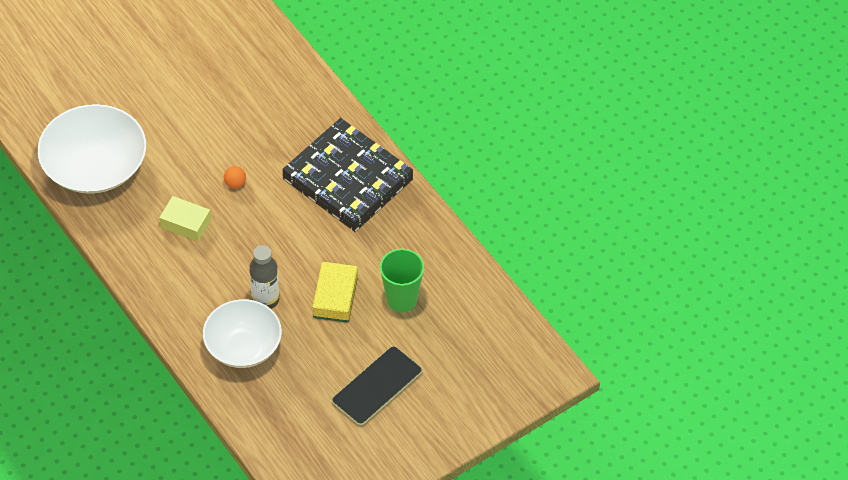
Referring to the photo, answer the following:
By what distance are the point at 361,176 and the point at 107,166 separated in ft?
1.49

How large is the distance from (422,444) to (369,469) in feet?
0.33

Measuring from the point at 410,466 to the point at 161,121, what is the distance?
842mm

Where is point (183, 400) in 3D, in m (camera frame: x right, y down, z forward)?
(-0.490, 0.327, 5.330)

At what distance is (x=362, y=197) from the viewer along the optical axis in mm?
4582

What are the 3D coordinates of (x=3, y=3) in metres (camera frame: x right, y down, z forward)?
(-0.783, -0.440, 4.869)

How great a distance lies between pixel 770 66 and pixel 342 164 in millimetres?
1542

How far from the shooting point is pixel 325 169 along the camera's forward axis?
15.144ft

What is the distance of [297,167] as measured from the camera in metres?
4.62

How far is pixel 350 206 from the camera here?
4.57 m

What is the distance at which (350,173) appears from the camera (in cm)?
461.1

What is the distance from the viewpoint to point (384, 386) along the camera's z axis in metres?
4.39

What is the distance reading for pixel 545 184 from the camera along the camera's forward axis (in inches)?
222.30

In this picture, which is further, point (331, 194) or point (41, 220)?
point (41, 220)

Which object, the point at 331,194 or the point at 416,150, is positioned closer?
the point at 331,194

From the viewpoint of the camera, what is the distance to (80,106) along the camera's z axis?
4.66 m

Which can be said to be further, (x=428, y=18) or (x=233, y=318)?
(x=428, y=18)
